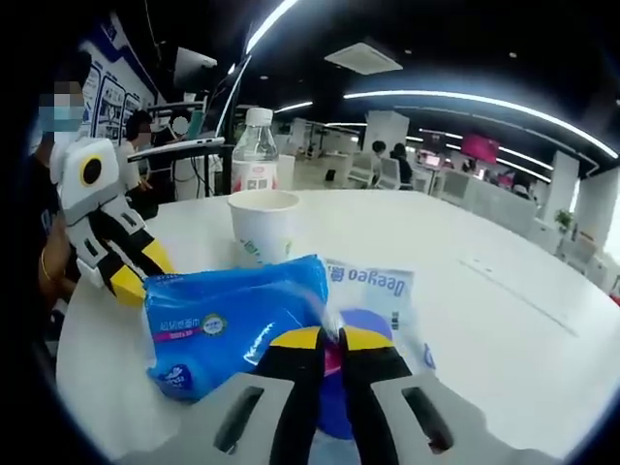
### Depth reading at the spot at pixel 353,138? (Unit: mm)
4617 mm

### Give me the depth of the spot at pixel 195,344. (Unit: mm)
83 mm

### Can you tell how far the spot at pixel 448,142 is from the camera? (Unit: mm)
2834 mm

